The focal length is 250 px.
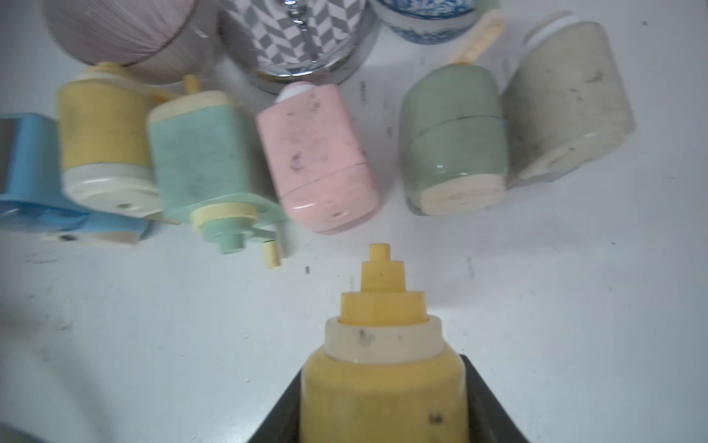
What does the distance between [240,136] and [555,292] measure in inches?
10.08

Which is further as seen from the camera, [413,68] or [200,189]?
[413,68]

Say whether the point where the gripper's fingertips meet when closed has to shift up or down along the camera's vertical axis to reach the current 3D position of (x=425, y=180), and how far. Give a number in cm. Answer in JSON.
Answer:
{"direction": "up", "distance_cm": 7.5}

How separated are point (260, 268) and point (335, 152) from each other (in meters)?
0.12

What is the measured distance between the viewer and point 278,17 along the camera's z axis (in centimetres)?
21.0

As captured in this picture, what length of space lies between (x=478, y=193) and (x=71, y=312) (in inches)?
13.06

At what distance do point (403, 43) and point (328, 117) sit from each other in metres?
0.15

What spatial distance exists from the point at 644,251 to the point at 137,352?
0.42 metres

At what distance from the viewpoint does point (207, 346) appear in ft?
0.67

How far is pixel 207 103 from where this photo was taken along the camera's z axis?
14.8 centimetres

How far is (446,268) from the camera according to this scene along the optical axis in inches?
8.05

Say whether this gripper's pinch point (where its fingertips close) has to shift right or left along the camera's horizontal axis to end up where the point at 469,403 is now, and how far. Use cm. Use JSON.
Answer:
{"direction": "right", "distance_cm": 2.4}

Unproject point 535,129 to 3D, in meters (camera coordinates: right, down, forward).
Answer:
(0.102, -0.052, 0.144)

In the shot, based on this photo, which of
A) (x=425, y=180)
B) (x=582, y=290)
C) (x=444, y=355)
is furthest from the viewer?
(x=582, y=290)

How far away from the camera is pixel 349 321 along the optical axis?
0.07m

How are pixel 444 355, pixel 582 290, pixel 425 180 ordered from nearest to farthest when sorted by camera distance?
pixel 444 355 → pixel 425 180 → pixel 582 290

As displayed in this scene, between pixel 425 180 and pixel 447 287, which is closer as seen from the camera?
pixel 425 180

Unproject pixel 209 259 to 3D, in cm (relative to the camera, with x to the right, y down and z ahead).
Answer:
(-12.9, 2.7, 21.3)

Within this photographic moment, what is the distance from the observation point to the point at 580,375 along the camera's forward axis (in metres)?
0.19

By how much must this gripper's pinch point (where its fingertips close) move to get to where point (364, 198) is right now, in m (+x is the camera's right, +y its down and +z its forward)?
(-0.002, -0.067, 0.057)

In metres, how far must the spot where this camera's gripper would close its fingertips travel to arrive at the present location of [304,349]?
0.12

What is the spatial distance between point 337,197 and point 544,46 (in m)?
0.14

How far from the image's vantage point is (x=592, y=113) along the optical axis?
0.409 ft

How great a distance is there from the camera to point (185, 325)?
0.21 meters

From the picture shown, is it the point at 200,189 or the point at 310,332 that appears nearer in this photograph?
the point at 200,189

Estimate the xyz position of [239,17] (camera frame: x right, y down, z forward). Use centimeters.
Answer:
(-9.8, -16.0, 20.3)

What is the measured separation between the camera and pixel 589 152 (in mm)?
136
